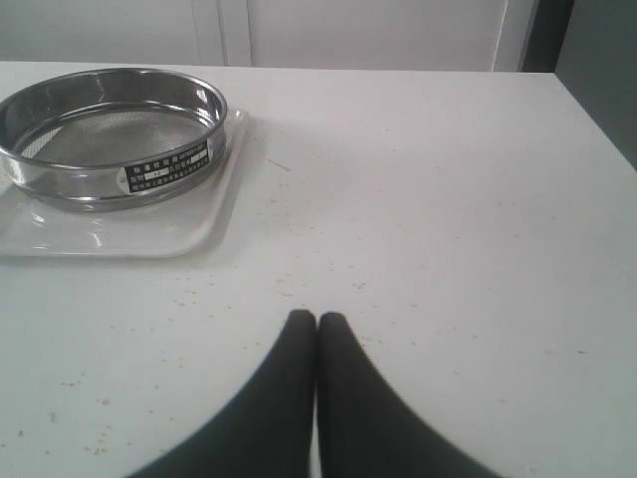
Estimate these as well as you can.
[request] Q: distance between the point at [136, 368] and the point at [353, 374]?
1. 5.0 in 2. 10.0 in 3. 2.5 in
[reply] 2. 10.0 in
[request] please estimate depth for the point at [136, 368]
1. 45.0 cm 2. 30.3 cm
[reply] 2. 30.3 cm
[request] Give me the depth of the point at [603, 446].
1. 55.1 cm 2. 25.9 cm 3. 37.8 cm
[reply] 2. 25.9 cm
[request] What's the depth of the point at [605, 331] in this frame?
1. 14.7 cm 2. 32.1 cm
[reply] 2. 32.1 cm
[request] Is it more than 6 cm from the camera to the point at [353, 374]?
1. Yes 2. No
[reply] 1. Yes
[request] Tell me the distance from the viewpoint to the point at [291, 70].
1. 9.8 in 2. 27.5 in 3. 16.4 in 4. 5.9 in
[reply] 2. 27.5 in
